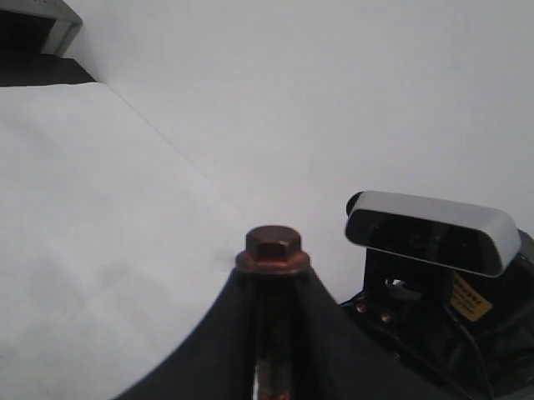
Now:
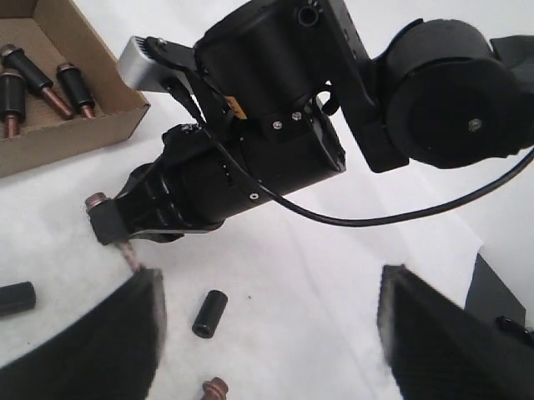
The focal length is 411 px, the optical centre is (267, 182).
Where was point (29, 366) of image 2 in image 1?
on the gripper
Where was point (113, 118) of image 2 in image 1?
out of view
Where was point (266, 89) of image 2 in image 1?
moved
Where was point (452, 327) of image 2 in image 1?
on the gripper
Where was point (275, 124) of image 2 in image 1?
moved
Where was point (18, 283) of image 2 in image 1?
out of view
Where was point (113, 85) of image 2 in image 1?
out of view
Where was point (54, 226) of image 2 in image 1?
out of view
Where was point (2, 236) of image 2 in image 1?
out of view
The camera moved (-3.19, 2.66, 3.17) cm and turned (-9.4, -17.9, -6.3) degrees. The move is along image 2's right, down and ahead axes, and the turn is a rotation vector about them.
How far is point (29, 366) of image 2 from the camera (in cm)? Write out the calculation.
Match in image 1: it moves with the camera, so can't triangulate
Depth ≈ 7.0 cm
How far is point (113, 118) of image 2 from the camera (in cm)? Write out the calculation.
Match in image 1: out of view, so can't triangulate
Depth ≈ 32.3 cm
